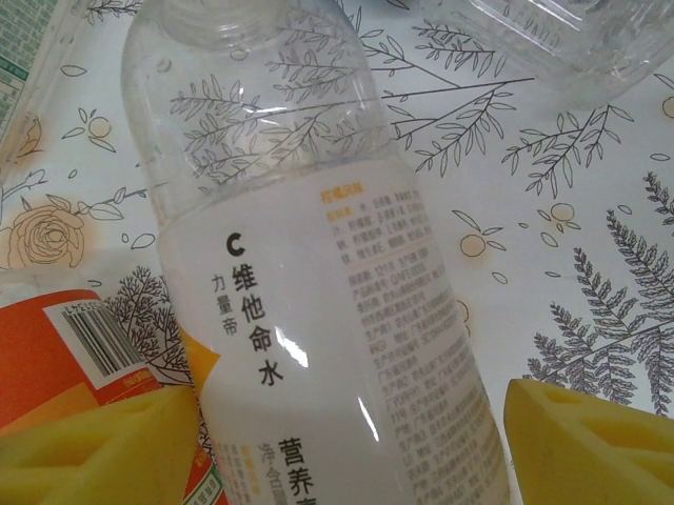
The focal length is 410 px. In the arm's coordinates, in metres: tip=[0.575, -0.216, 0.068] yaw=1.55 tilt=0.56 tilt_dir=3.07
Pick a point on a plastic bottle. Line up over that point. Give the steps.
Plastic bottle: pixel (342, 395)
Where the gripper would land: (348, 403)
Offset right in the image ≈ -0.002 m
Offset up in the image ≈ 0.006 m
Image right, in the arm's axes = (cos(yaw), sin(yaw)) = (cos(1.55), sin(1.55)) = (0.021, 1.000)
Image up, in the arm's axes = (-sin(yaw), cos(yaw)) = (-1.000, 0.021)
Move = offset right × image right + offset up × image up = -0.002 × (0.021, 1.000) + 0.006 × (-1.000, 0.021) = (-0.006, -0.002) m
Goal = tip + move = (0.575, -0.216) + (-0.006, -0.002) = (0.569, -0.218) m
Length of the move = √((-0.006)² + (-0.002)²) = 0.006 m
Already lined up (within 0.02 m)? 0.006 < 0.02, so yes
